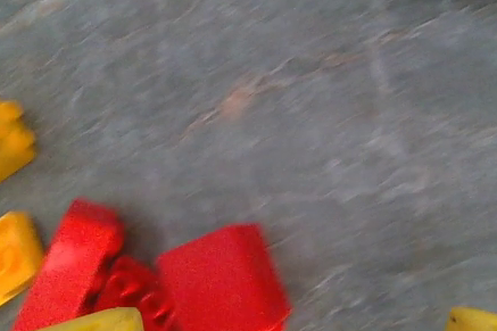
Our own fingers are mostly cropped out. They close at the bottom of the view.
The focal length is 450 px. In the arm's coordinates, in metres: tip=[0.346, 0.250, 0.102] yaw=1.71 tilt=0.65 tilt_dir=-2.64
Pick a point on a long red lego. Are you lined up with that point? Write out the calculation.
Long red lego: pixel (132, 284)
Where the gripper would land if lowered vertically: (348, 282)
Offset right in the image ~ -0.080 m
Offset up in the image ~ -0.001 m
Image right, in the arm's axes = (cos(yaw), sin(yaw)) = (cos(1.71), sin(1.71)) = (-0.139, 0.990)
Image up, in the arm's axes = (-sin(yaw), cos(yaw)) = (-0.990, -0.139)
Move = offset right * image right + offset up * image up = -0.080 * (-0.139, 0.990) + (-0.001) * (-0.990, -0.139) = (0.012, -0.079) m
New position = tip + move = (0.346, 0.250) + (0.012, -0.079) = (0.358, 0.171) m
Distance to move = sqrt(0.012**2 + (-0.079)**2) = 0.080 m
Lined up (within 0.02 m)? 0.080 >= 0.02, so no
